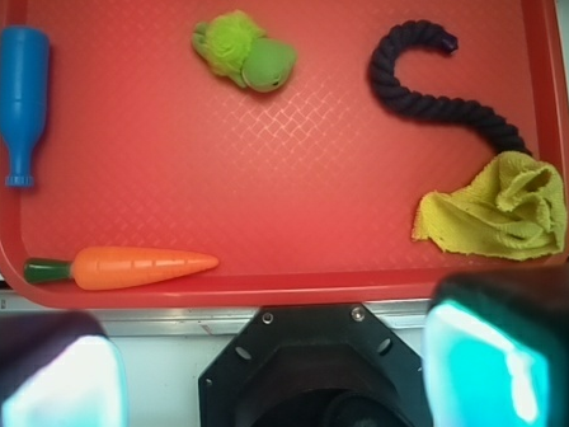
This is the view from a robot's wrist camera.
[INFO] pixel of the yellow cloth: (497,206)
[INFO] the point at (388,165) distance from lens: 30 cm
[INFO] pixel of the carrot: (133,264)
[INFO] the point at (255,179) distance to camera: 30 cm
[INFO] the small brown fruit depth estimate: not found
